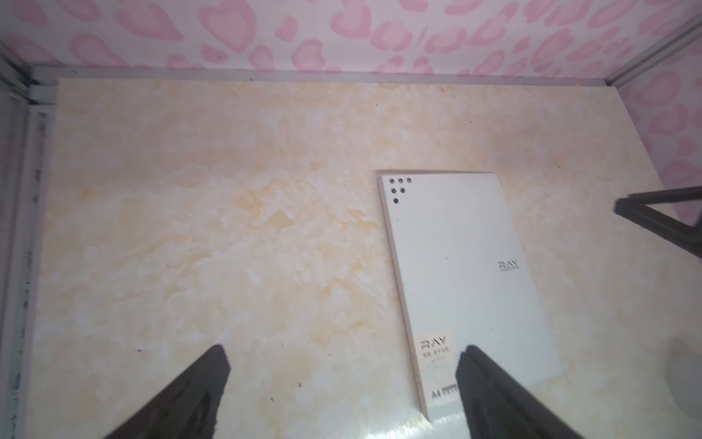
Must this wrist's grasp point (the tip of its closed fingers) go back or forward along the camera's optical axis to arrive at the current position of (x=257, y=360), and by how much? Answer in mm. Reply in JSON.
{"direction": "forward", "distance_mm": 199}

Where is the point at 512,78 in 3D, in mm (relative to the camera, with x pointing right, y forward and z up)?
(381, 547, 293)

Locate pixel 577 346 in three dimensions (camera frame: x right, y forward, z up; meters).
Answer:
(0.381, 0.396, -0.191)

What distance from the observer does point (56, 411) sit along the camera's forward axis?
0.804ft

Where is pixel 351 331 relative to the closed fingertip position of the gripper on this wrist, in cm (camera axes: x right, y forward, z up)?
(1.3, 23.2, -8.9)

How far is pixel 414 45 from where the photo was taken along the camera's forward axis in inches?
17.11

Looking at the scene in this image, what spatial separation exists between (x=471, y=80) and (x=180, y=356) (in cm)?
65.9

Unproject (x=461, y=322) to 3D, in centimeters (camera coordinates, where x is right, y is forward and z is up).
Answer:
(17.7, 36.0, -14.2)

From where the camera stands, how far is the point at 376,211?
1.254 feet

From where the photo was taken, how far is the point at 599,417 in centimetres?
37.2

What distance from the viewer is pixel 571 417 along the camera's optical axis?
36.2 cm

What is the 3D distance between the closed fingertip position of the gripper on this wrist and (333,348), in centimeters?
24.5

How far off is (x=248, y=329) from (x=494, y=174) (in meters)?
0.47

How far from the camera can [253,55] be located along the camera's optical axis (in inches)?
15.43

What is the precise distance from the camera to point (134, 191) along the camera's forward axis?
12.29 inches

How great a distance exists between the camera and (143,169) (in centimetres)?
32.1

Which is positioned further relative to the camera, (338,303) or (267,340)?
(338,303)

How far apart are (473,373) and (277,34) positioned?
44.4 centimetres

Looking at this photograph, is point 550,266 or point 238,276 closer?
point 238,276

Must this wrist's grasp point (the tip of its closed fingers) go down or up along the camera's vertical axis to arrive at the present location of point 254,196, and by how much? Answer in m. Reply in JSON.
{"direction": "up", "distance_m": 0.081}

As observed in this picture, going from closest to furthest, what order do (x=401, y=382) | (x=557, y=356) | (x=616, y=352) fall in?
1. (x=401, y=382)
2. (x=557, y=356)
3. (x=616, y=352)

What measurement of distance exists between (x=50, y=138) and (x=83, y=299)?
199 millimetres

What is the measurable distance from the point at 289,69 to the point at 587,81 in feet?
2.40

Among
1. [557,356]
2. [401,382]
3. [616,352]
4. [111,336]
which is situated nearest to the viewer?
[111,336]

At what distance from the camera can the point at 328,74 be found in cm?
43.6

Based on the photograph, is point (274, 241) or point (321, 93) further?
point (321, 93)

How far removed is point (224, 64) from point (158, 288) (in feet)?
1.08
